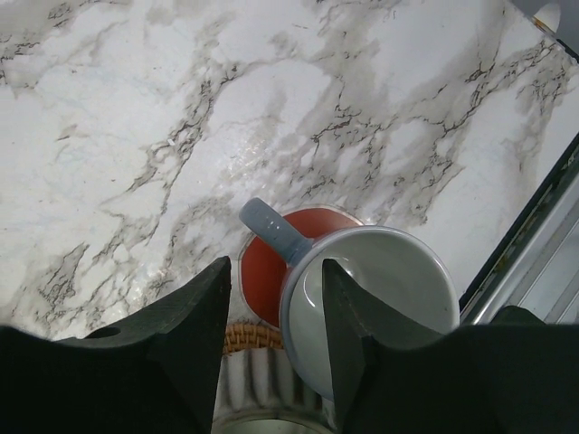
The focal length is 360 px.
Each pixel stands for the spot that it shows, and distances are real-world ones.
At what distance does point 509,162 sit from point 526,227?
46 mm

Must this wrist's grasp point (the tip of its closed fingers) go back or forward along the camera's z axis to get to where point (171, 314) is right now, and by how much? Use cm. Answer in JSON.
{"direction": "back", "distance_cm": 6.2}

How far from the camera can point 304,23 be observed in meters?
0.224

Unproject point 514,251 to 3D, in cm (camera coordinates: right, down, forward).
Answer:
(15.1, 2.1, 23.9)

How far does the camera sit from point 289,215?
0.729 feet

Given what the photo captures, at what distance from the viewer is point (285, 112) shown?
0.730 feet

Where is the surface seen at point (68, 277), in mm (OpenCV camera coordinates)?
(-134, 33, 209)

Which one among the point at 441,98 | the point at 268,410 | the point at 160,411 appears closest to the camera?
the point at 160,411

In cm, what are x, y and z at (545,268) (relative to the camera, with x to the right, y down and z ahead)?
(17.3, 3.3, 24.0)

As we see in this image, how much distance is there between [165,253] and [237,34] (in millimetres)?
143

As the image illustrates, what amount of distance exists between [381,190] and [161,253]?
14.3cm

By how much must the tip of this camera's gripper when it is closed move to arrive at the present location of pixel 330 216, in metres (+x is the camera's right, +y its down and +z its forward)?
(0.031, -0.022, 0.075)

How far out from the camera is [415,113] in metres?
0.231

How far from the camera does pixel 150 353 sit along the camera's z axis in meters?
0.065

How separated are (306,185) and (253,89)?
0.225 ft

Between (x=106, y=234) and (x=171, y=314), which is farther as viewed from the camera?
(x=106, y=234)

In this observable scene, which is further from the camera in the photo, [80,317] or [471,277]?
[471,277]

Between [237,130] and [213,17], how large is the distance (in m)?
0.072

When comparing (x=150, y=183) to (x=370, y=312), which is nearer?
(x=370, y=312)

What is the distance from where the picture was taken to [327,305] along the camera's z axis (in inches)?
4.91

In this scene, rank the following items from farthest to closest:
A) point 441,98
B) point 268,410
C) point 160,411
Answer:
1. point 441,98
2. point 268,410
3. point 160,411

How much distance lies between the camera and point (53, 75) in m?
0.209

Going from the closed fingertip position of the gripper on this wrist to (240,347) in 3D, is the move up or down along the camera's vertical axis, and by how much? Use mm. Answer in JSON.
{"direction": "down", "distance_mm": 57}

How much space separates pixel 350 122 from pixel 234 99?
0.074 meters

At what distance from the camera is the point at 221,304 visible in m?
0.127

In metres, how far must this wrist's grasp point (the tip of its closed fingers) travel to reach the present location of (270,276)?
0.073

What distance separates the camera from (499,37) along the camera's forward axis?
23.7 centimetres
